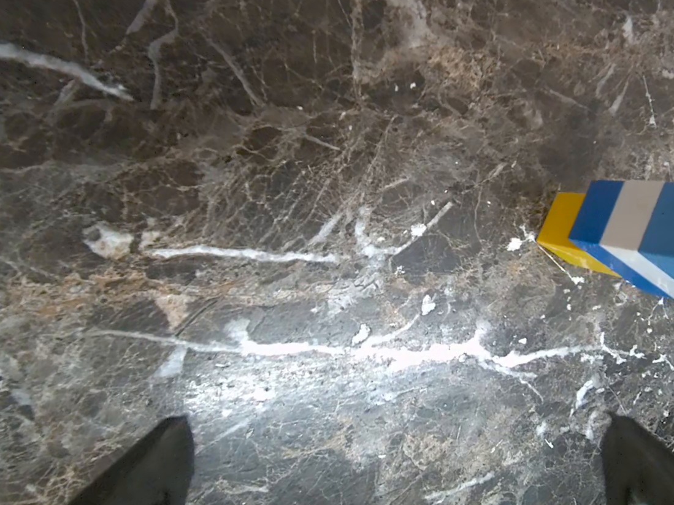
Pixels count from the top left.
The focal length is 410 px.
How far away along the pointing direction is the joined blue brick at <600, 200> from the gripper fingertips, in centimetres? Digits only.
12.0

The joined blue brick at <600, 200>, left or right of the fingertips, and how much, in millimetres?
99 to the right

